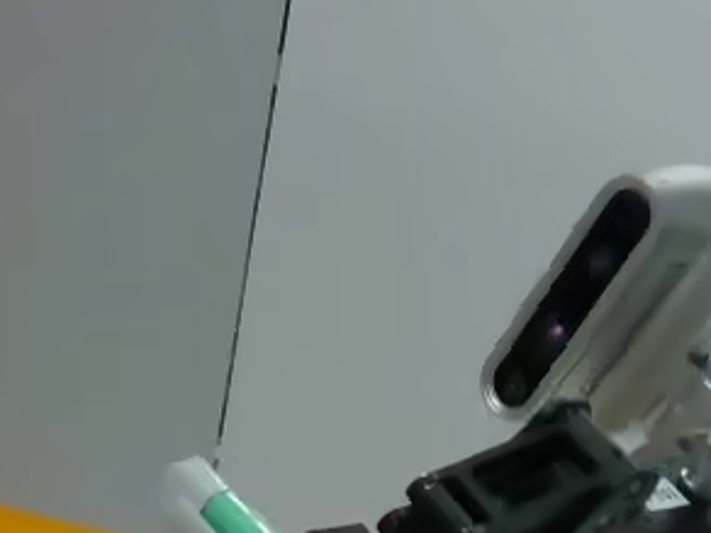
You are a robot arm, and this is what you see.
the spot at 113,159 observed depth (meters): 0.809
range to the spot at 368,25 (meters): 0.965
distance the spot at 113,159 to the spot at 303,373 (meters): 0.221
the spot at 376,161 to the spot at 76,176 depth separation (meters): 0.179
